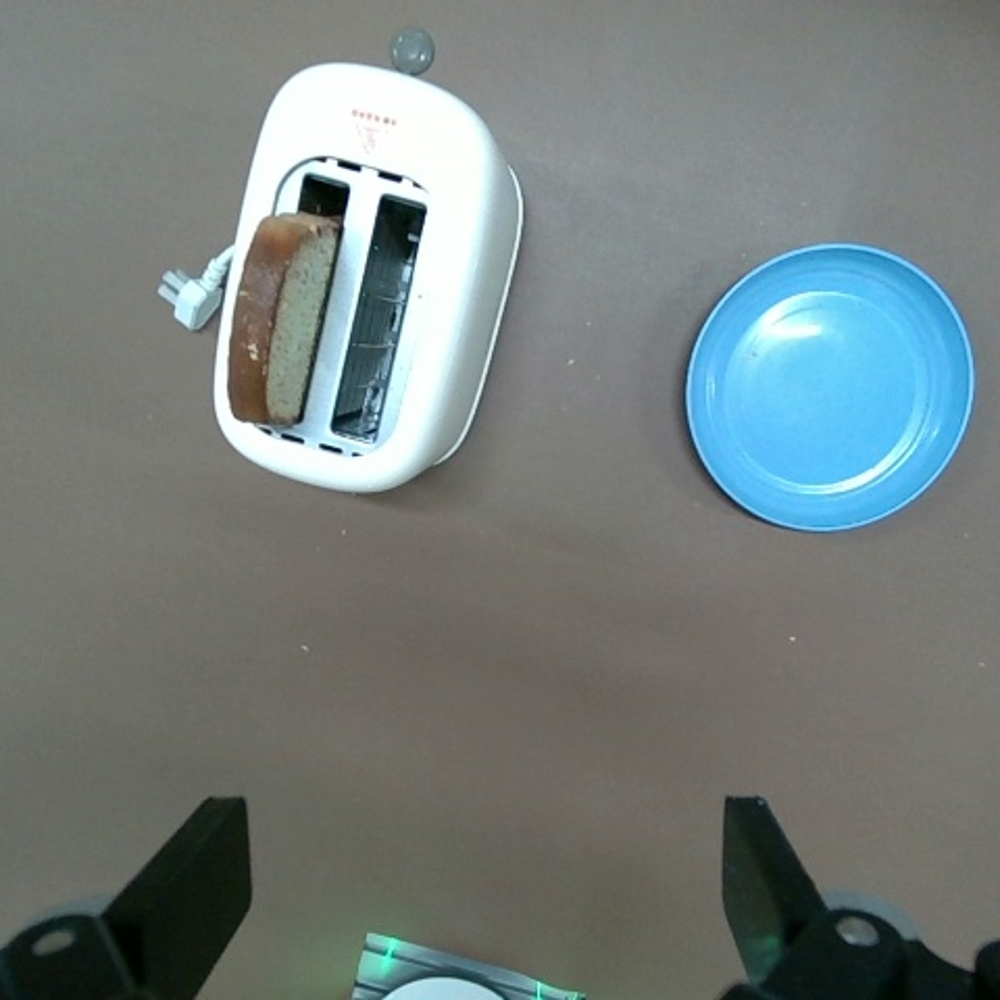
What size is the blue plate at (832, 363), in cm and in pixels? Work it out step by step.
True size ≈ 19.7 cm
Edges: (701, 452), (961, 322)
Size in pixels = √((961 - 701)² + (452 - 322)²) = 291 px
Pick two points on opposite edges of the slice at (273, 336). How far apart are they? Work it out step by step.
True size ≈ 10.0 cm
Edges: (256, 421), (300, 213)
Size in pixels = √((300 - 256)² + (421 - 213)²) = 213 px
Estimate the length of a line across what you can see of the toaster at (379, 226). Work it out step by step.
True size ≈ 21.5 cm
Edges: (315, 484), (416, 80)
Size in pixels = √((416 - 315)² + (484 - 80)²) = 416 px
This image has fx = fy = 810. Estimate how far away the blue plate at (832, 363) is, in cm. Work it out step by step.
Depth = focal length × true size / size in pixels = 810 × 19.7 / 291 = 54.8 cm
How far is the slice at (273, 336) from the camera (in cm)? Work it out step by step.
Depth = focal length × true size / size in pixels = 810 × 10.0 / 213 = 38.0 cm
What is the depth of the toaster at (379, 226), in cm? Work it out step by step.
Depth = focal length × true size / size in pixels = 810 × 21.5 / 416 = 41.9 cm
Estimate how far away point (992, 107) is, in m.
0.538
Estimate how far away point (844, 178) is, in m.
0.551
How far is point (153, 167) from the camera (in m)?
0.570
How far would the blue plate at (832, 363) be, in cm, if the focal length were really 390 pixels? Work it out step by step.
Depth = focal length × true size / size in pixels = 390 × 19.7 / 291 = 26.4 cm
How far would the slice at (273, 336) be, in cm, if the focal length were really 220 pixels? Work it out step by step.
Depth = focal length × true size / size in pixels = 220 × 10.0 / 213 = 10.3 cm
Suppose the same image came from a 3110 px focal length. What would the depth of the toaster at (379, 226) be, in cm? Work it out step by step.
Depth = focal length × true size / size in pixels = 3110 × 21.5 / 416 = 160.7 cm
